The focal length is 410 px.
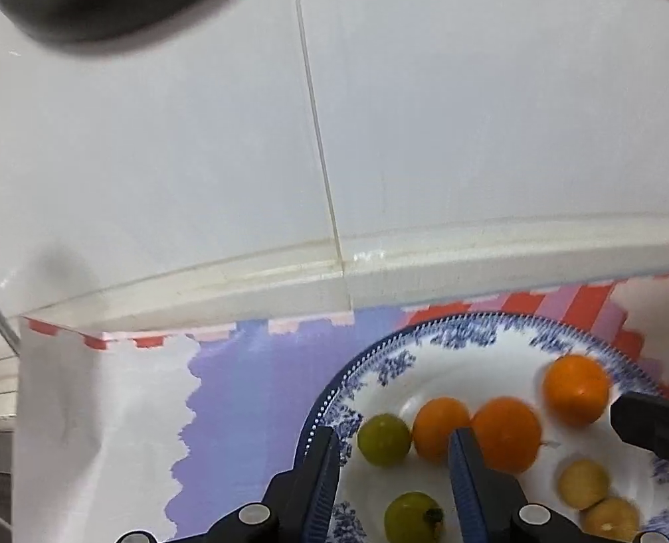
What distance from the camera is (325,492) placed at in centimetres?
8.6

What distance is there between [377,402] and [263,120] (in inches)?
7.23

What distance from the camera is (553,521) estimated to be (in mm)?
59

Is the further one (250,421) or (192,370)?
(192,370)

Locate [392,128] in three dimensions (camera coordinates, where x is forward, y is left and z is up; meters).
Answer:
(0.241, -0.033, 0.090)

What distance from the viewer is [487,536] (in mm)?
61

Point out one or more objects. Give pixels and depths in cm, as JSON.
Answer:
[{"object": "colourful striped mat", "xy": [240, 403], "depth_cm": 25.3}, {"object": "blue-patterned white plate", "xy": [398, 349], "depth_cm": 25.5}, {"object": "white tiled wall", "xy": [465, 149], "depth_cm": 24.7}]

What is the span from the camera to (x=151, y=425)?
0.25 metres

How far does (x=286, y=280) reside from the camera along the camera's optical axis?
0.29 meters

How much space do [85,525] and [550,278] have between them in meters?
0.38

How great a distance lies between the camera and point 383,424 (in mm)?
194

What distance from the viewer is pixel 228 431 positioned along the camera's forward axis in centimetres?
23.8

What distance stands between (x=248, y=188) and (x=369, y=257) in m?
0.10

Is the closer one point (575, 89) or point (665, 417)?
point (665, 417)

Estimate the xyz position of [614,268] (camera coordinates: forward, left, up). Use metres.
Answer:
(0.272, -0.223, 0.010)

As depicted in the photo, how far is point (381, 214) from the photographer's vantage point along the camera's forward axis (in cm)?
27.4

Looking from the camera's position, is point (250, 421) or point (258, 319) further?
point (258, 319)

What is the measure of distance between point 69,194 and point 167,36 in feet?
0.44
